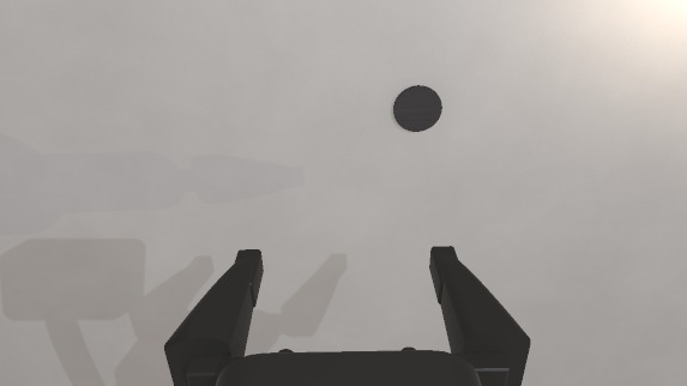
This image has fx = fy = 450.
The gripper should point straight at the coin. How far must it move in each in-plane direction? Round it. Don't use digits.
four centimetres right / four centimetres up
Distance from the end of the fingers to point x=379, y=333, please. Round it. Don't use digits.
thirteen centimetres
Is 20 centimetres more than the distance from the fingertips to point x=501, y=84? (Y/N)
Y
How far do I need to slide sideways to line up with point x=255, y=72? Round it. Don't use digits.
four centimetres left
